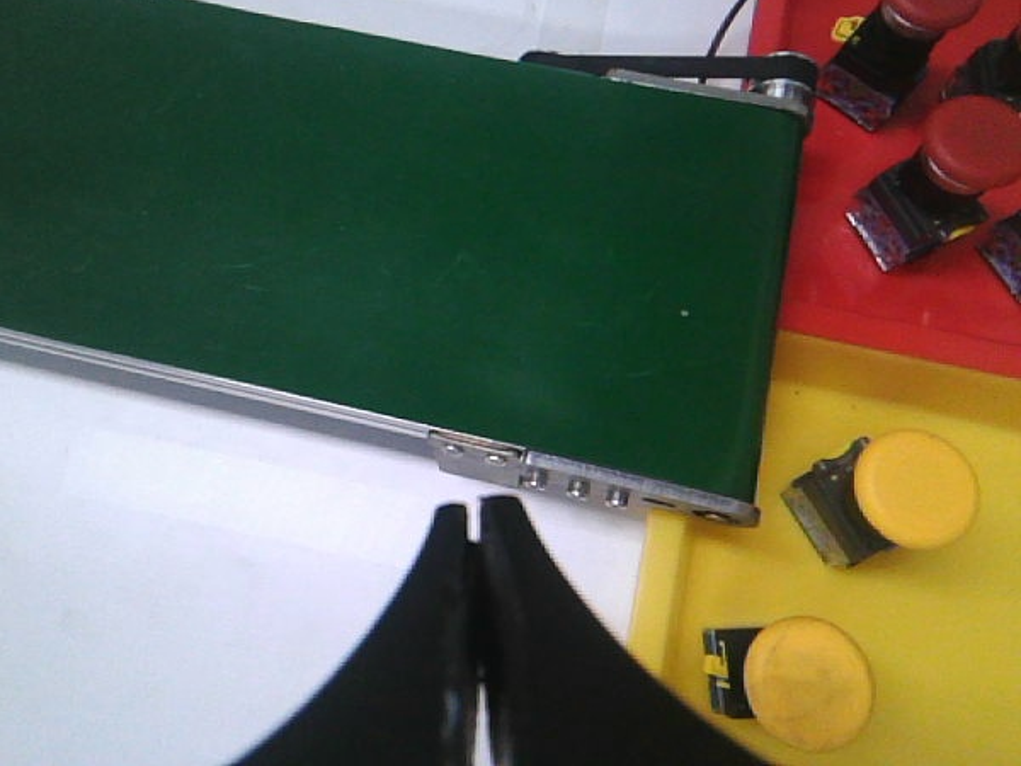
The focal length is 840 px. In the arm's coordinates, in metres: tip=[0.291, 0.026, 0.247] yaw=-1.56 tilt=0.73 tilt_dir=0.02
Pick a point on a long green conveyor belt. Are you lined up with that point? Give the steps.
Long green conveyor belt: pixel (395, 234)
Going straight down, the gripper lands at: (497, 626)
Gap right in the picture ≈ -0.034 m
Gap up in the picture ≈ 0.137 m
Picture right, in the arm's axes = (cos(yaw), sin(yaw)) = (cos(-1.56), sin(-1.56)) = (0.011, -1.000)
Picture up, in the arm's axes = (-sin(yaw), cos(yaw)) = (1.000, 0.011)
Move = gap right × picture right + gap up × picture up = -0.034 × (0.011, -1.000) + 0.137 × (1.000, 0.011) = (0.137, 0.036) m
New position = tip + move = (0.291, 0.026) + (0.137, 0.036) = (0.428, 0.062) m
Distance to move = √(0.137² + 0.036²) = 0.142 m
Lined up (within 0.02 m)? 0.142 ≥ 0.02, so no
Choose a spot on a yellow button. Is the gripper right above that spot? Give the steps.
Yellow button: pixel (916, 492)
Going straight down, the gripper lands at: (497, 626)
Gap right in the picture ≈ 0.134 m
Gap up in the picture ≈ 0.039 m
Picture right, in the arm's axes = (cos(yaw), sin(yaw)) = (cos(-1.56), sin(-1.56)) = (0.011, -1.000)
Picture up, in the arm's axes = (-sin(yaw), cos(yaw)) = (1.000, 0.011)
Move = gap right × picture right + gap up × picture up = 0.134 × (0.011, -1.000) + 0.039 × (1.000, 0.011) = (0.040, -0.134) m
New position = tip + move = (0.291, 0.026) + (0.040, -0.134) = (0.331, -0.108) m
Distance to move = √(0.040² + (-0.134)²) = 0.140 m
Lined up (within 0.02 m)? 0.140 ≥ 0.02, so no
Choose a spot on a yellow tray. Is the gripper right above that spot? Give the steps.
Yellow tray: pixel (931, 617)
Going straight down, the gripper lands at: (497, 626)
Gap right in the picture ≈ 0.167 m
Gap up in the picture ≈ 0.004 m
Picture right, in the arm's axes = (cos(yaw), sin(yaw)) = (cos(-1.56), sin(-1.56)) = (0.011, -1.000)
Picture up, in the arm's axes = (-sin(yaw), cos(yaw)) = (1.000, 0.011)
Move = gap right × picture right + gap up × picture up = 0.167 × (0.011, -1.000) + 0.004 × (1.000, 0.011) = (0.006, -0.167) m
New position = tip + move = (0.291, 0.026) + (0.006, -0.167) = (0.297, -0.141) m
Distance to move = √(0.006² + (-0.167)²) = 0.167 m
Lined up (within 0.02 m)? 0.167 ≥ 0.02, so no
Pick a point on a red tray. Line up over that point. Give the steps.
Red tray: pixel (943, 307)
Going straight down, the gripper lands at: (497, 626)
Gap right in the picture ≈ 0.194 m
Gap up in the picture ≈ 0.130 m
Picture right, in the arm's axes = (cos(yaw), sin(yaw)) = (cos(-1.56), sin(-1.56)) = (0.011, -1.000)
Picture up, in the arm's axes = (-sin(yaw), cos(yaw)) = (1.000, 0.011)
Move = gap right × picture right + gap up × picture up = 0.194 × (0.011, -1.000) + 0.130 × (1.000, 0.011) = (0.132, -0.193) m
New position = tip + move = (0.291, 0.026) + (0.132, -0.193) = (0.423, -0.167) m
Distance to move = √(0.132² + (-0.193)²) = 0.234 m
Lined up to begin with (within 0.02 m)? 0.234 ≥ 0.02, so no
